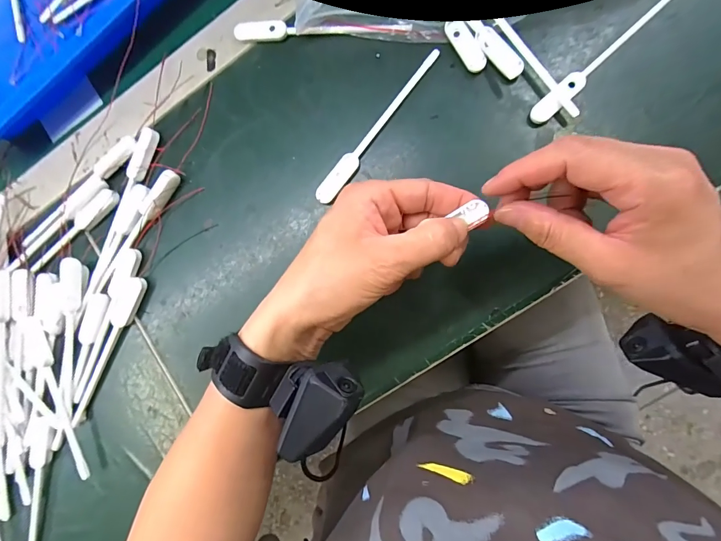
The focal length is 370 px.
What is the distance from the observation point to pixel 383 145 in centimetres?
30.0

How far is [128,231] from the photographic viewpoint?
32.1cm

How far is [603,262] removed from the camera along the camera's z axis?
18.8 centimetres

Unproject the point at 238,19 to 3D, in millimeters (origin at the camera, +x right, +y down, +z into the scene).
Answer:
(-104, -215, 321)

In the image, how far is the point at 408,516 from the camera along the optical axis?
0.765ft

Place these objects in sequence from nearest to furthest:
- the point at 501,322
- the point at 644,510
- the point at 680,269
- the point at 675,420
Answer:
the point at 680,269 → the point at 644,510 → the point at 501,322 → the point at 675,420

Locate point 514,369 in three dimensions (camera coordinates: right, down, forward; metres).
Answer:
(0.176, 0.113, 0.430)

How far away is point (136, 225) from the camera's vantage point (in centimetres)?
31.9

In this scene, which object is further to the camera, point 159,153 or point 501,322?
point 159,153

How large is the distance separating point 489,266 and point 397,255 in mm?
121

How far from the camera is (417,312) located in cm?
29.2

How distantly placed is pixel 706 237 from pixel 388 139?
206mm

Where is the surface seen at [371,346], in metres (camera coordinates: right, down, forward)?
(0.008, 0.060, 0.295)

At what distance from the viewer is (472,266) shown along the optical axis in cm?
28.8

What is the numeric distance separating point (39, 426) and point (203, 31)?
1.214 feet

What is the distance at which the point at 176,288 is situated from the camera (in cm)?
32.7

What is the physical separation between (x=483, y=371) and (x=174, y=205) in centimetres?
37.9

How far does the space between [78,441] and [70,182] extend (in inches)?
8.97

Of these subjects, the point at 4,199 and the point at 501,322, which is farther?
the point at 4,199

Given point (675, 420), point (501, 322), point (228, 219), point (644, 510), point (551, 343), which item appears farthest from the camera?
point (675, 420)

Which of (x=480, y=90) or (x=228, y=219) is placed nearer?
(x=480, y=90)

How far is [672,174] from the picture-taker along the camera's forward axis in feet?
0.52

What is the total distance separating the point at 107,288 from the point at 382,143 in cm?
26.4
